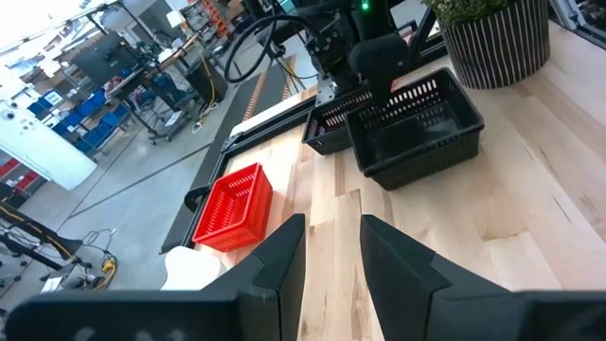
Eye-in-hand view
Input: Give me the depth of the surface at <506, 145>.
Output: 38.4 cm
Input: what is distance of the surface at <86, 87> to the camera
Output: 471.7 cm
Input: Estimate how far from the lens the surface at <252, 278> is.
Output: 6.2 cm
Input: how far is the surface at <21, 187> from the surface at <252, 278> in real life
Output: 669.1 cm
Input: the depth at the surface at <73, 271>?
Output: 290.3 cm
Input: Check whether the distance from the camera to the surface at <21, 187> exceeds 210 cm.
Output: Yes
